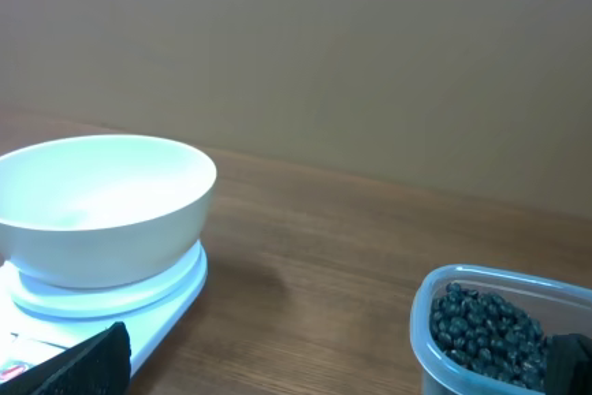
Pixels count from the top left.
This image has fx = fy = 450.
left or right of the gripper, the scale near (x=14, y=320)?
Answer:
The scale near (x=14, y=320)? left.
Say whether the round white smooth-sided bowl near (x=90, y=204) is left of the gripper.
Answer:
Yes
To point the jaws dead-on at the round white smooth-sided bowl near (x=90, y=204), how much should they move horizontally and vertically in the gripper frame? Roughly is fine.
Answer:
It's 9 inches left and 4 inches down in the gripper's frame.
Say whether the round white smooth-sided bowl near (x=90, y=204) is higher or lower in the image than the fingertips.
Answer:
In the image, the round white smooth-sided bowl near (x=90, y=204) appears higher than the fingertips.
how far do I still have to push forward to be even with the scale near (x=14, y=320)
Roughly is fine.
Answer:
Something like 6 inches.
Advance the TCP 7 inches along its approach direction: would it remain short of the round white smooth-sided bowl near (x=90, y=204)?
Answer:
Yes
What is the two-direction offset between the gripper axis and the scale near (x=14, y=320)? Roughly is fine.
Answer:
The in-plane displacement from the gripper axis to the scale near (x=14, y=320) amounts to 9 inches left and 5 inches down.
